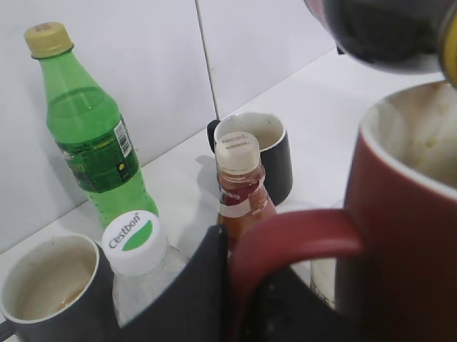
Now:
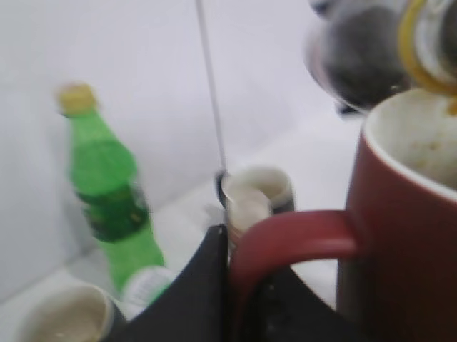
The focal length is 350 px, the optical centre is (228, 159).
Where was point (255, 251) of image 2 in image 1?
on the gripper
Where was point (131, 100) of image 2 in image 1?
[114, 44]
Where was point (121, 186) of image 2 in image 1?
[105, 135]
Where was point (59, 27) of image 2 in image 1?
out of view
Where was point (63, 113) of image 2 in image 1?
[35, 55]
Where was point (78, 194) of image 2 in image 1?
[59, 143]
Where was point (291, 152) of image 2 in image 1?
[286, 101]
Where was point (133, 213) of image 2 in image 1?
[120, 163]
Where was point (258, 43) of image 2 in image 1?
out of view
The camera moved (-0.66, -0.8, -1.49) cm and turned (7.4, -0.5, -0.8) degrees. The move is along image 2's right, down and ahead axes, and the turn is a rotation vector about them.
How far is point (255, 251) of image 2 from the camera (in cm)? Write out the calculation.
In image 1: it moves with the camera, so can't triangulate
Estimated depth ≈ 7.7 cm
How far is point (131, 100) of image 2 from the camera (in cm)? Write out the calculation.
In image 1: (114, 44)
Lens distortion: small
Corrected for the turn = (114, 44) rotated by (-7.4, 0.5, 0.8) degrees = (122, 91)
Parallax in x = 122 − 131 = -9 px, too small to triangulate
Estimated depth ≈ 44.2 cm
